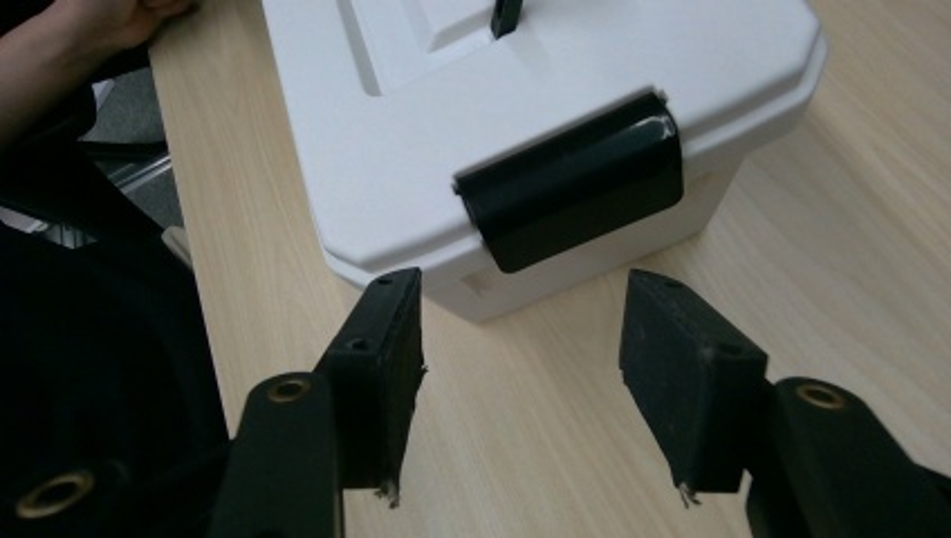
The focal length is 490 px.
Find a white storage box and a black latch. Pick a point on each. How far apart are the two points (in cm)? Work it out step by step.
White storage box: at (447, 117), depth: about 16.6 cm
Black latch: at (588, 182), depth: about 14.9 cm
Offset in the image plane: about 5.1 cm
Depth offset = 16.6 - 14.9 = 1.7 cm
Distance = sqrt(offset in the image plane^2 + depth offset^2) = sqrt(5.1^2 + 1.7^2) = 5.4 cm
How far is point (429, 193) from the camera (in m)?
0.159
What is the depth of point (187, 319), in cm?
41.6
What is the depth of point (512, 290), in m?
0.247
